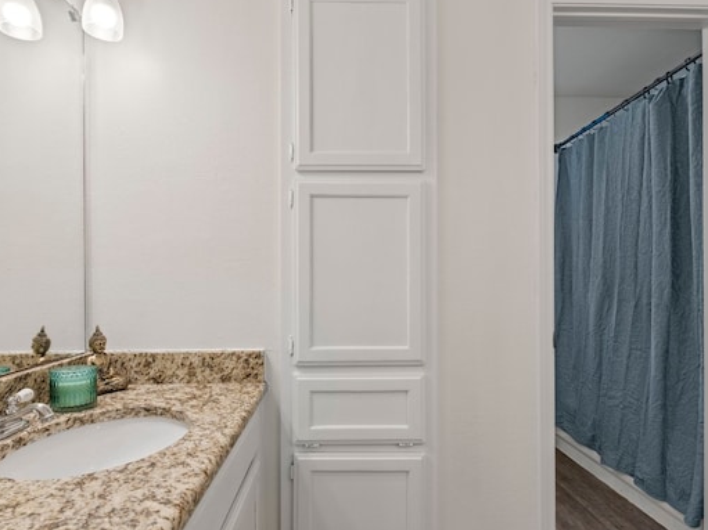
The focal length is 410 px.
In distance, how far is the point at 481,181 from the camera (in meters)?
1.43

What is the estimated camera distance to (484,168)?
4.70ft

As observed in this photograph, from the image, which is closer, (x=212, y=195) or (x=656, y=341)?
(x=212, y=195)

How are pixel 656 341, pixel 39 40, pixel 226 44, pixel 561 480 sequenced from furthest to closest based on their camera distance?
pixel 561 480 → pixel 656 341 → pixel 226 44 → pixel 39 40

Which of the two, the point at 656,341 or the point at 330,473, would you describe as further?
the point at 656,341

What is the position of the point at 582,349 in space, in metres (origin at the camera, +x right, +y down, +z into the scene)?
(1.47, 0.55, 2.66)

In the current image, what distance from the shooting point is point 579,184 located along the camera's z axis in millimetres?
2702

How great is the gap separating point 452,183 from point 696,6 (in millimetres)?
1045

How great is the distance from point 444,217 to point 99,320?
1.20 m

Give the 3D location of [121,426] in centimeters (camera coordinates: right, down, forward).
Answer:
(-60, 42, 105)

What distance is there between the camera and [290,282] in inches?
53.8

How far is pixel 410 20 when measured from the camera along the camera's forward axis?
53.3 inches

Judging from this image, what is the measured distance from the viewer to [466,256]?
142cm

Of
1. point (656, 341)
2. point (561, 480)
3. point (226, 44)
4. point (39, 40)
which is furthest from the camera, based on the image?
point (561, 480)

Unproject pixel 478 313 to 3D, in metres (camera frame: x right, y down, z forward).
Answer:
(0.43, 0.17, 1.42)

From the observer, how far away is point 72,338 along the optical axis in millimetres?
1251

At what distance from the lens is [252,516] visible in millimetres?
1126

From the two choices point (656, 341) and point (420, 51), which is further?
point (656, 341)

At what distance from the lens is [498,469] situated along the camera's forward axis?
4.56ft

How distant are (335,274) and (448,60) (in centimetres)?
83

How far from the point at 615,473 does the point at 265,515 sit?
2.09 meters

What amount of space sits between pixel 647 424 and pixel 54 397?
2.45m

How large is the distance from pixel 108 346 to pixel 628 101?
8.65 ft
